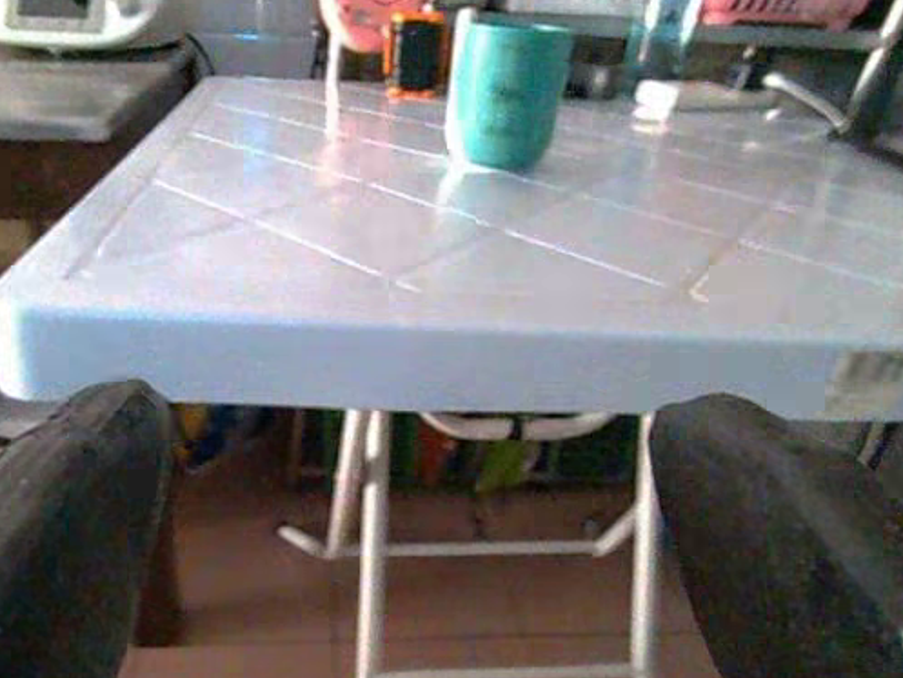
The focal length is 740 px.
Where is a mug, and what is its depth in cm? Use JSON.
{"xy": [511, 66], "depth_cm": 47.6}
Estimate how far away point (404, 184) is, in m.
0.483
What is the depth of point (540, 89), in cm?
48.8
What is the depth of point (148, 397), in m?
0.095
